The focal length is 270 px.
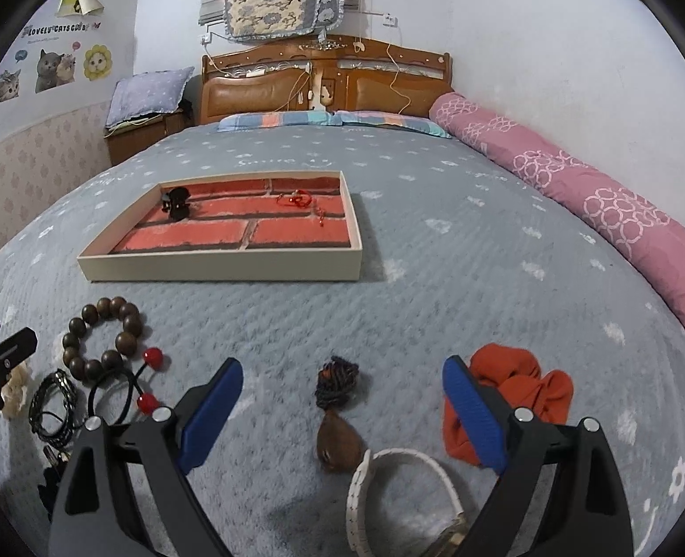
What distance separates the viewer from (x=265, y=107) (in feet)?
4.818

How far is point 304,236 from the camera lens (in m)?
0.308

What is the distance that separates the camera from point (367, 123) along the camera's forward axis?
1284 millimetres

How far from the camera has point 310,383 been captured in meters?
0.166

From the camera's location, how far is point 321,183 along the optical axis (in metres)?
0.422

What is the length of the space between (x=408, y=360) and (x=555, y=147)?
106.2cm

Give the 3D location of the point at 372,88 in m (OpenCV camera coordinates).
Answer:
(0.195, -1.247, 1.470)

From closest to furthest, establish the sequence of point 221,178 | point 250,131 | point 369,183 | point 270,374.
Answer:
point 270,374, point 221,178, point 369,183, point 250,131

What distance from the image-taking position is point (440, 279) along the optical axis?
0.842ft

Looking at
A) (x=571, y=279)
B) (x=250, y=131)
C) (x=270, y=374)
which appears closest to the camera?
(x=270, y=374)

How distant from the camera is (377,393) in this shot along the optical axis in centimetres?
16.2

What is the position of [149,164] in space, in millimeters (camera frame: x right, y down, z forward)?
(-641, -381, 682)

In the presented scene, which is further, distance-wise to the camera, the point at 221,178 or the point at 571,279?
the point at 221,178

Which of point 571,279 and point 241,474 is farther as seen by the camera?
point 571,279

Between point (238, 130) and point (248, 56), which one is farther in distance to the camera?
point (248, 56)

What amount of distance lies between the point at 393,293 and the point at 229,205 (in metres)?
0.284

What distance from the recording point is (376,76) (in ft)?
4.771

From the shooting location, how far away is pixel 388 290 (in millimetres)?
242

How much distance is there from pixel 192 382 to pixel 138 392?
0.041 meters

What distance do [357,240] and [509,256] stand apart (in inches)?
8.19

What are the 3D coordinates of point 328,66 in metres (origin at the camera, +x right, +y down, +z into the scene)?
(-0.091, -1.433, 1.433)

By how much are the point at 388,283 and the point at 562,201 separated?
0.676 m

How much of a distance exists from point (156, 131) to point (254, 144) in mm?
1145
